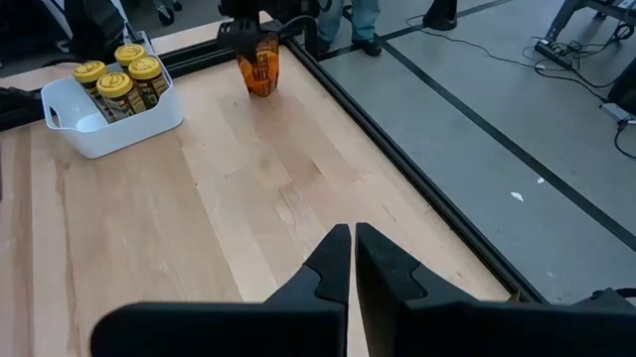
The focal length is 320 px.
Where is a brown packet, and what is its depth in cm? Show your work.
Position in the image: (259, 72)
Edge pixels: (238, 64), (278, 64)
Size in pixels = 278 - 238 = 40 px
Real size: about 7.3 cm
Depth = focal length * real size / size in pixels = 320 * 7.3 / 40 = 58.4 cm
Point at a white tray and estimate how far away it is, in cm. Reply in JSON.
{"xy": [97, 138], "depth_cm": 52.2}
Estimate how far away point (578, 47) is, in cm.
221.1
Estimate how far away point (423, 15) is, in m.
2.552
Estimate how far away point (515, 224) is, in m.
1.402
